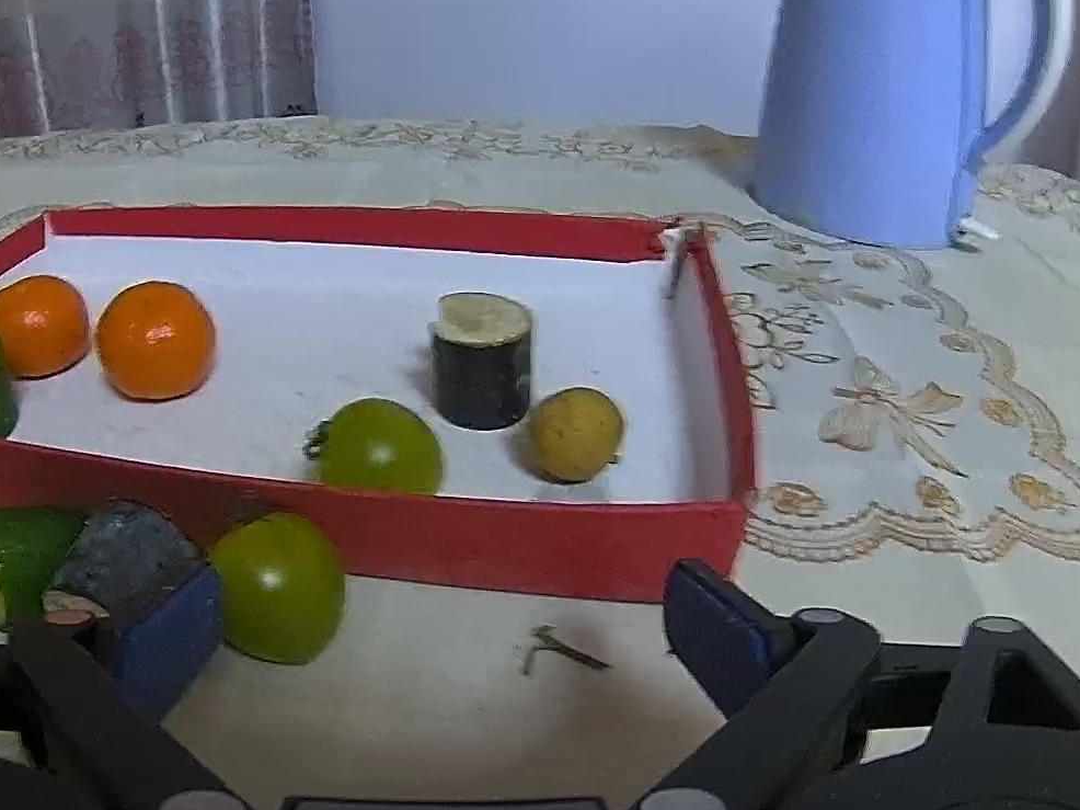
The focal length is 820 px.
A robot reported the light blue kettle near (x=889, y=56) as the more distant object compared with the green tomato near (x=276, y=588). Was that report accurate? Yes
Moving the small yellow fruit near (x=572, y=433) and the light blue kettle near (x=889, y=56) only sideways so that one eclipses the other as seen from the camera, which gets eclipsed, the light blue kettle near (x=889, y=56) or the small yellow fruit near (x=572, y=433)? The light blue kettle
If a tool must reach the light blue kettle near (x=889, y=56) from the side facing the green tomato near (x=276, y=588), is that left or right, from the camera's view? Left
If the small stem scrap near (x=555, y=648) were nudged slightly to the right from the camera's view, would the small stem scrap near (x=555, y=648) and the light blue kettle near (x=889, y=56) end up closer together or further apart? Closer together
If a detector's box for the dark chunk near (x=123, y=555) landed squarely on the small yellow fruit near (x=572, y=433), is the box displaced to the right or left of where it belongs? Right
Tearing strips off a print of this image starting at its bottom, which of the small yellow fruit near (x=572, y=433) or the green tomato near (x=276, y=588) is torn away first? The green tomato
